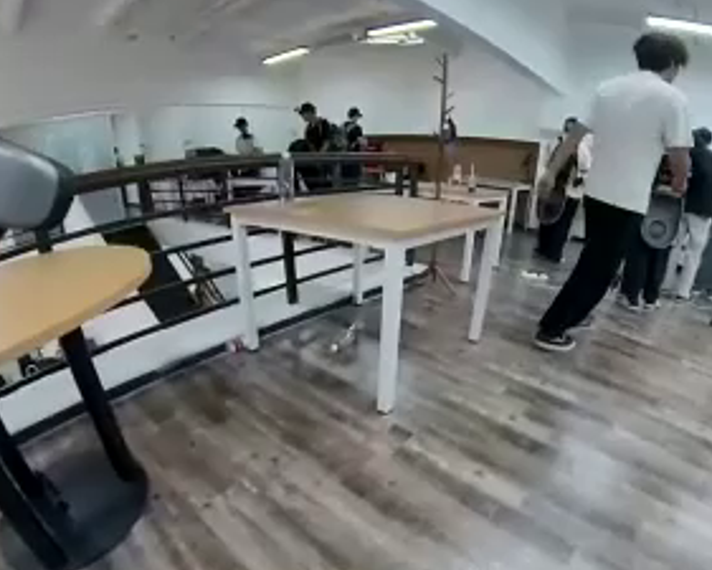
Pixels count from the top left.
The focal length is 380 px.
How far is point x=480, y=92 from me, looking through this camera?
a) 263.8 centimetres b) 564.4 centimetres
b) 564.4 centimetres
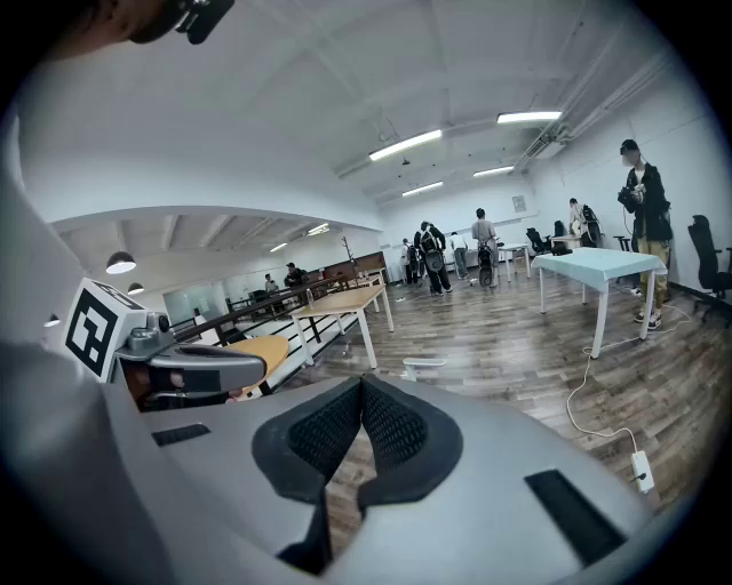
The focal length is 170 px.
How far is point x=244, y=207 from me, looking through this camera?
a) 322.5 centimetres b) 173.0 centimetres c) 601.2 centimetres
b) 173.0 centimetres
